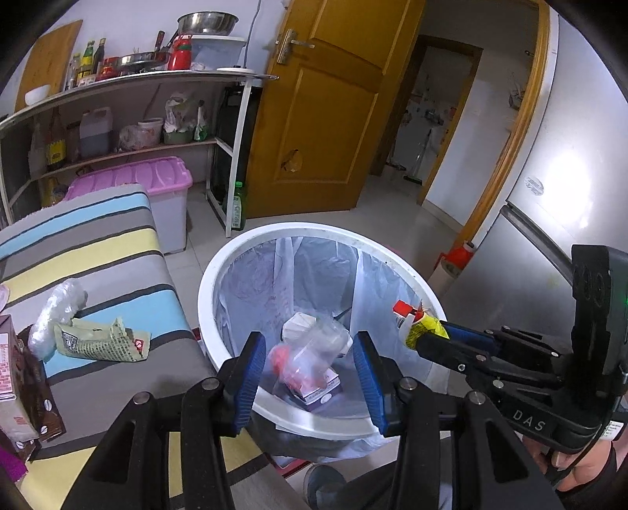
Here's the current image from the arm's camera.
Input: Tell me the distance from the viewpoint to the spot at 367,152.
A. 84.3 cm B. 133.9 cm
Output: B.
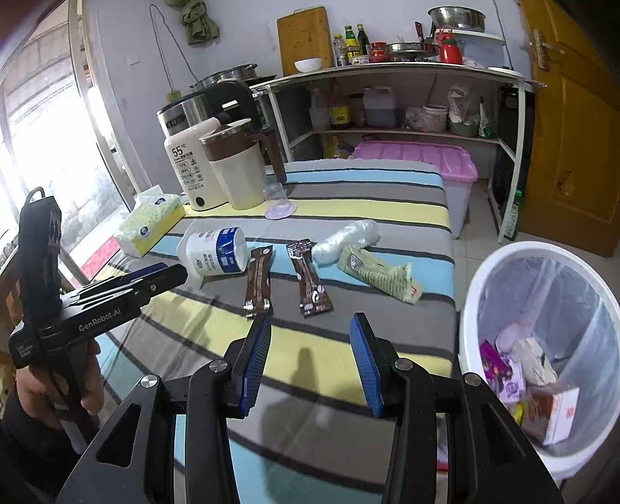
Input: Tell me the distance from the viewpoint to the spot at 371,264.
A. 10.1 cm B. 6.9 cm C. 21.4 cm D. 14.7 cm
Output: C.
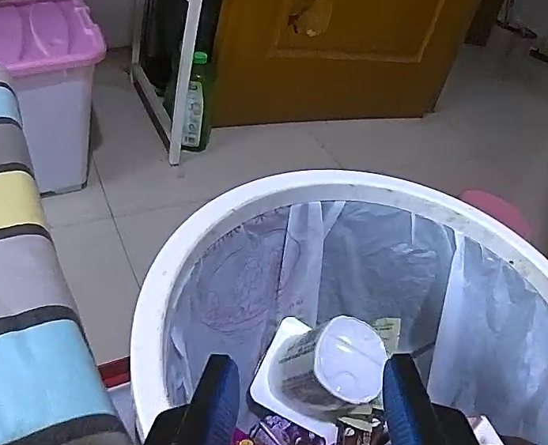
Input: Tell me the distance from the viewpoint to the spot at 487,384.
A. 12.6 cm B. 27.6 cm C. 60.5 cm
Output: B.
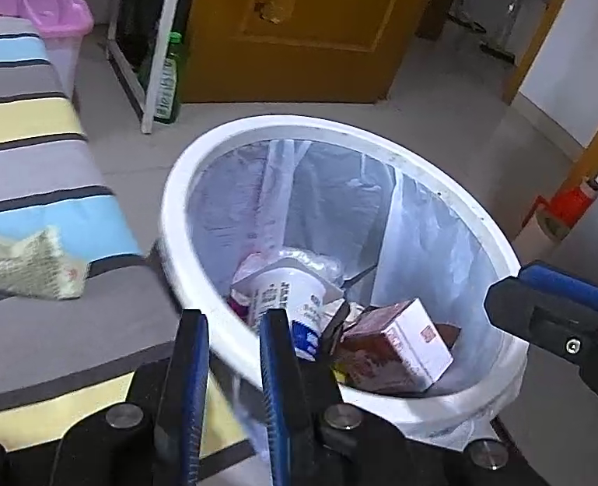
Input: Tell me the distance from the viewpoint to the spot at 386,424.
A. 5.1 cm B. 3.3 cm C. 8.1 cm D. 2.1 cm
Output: C.
